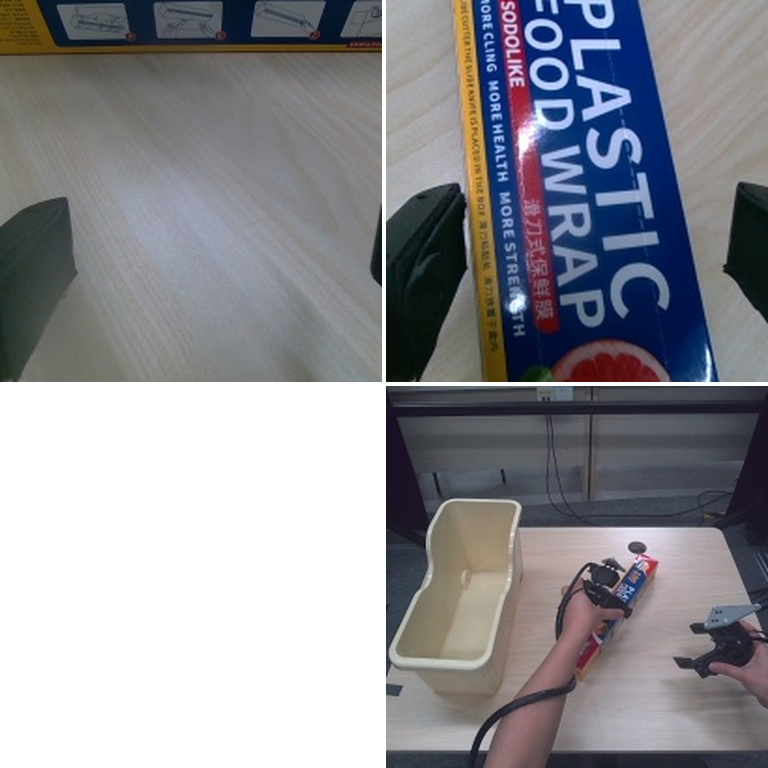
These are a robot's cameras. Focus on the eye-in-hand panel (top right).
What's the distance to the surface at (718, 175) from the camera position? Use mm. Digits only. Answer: 166
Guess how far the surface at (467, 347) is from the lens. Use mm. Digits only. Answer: 132
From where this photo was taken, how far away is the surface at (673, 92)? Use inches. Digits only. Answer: 6.7
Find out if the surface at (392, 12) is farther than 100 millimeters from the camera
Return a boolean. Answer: True
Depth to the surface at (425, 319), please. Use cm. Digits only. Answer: 7.4
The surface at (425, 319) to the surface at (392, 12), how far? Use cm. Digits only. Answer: 13.1
